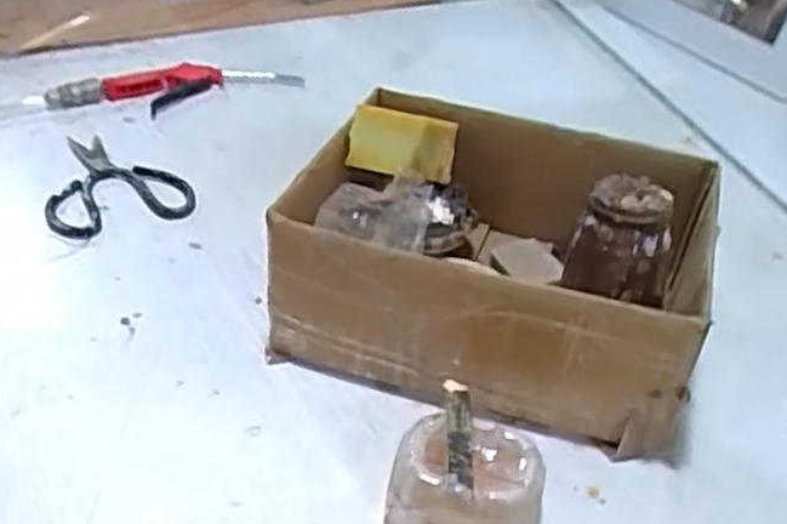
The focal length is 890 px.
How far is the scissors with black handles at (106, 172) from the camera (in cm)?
89.5
